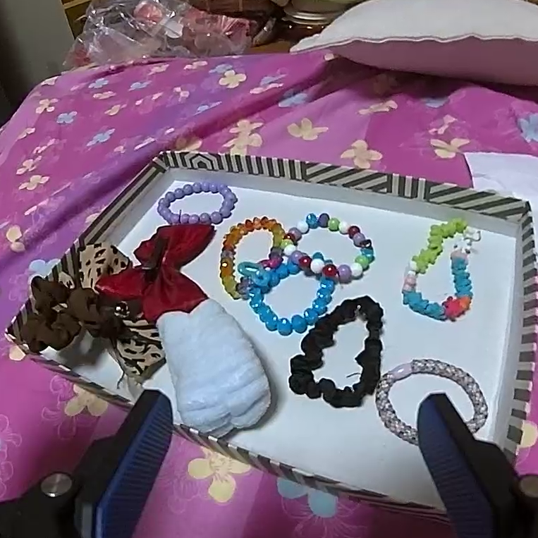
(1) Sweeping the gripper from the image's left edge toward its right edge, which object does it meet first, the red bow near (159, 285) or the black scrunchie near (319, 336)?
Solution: The red bow.
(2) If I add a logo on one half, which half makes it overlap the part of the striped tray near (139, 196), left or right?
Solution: Left.
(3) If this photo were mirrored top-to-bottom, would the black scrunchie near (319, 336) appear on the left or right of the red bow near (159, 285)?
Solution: Right.
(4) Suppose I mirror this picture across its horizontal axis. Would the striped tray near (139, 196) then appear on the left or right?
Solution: Left.
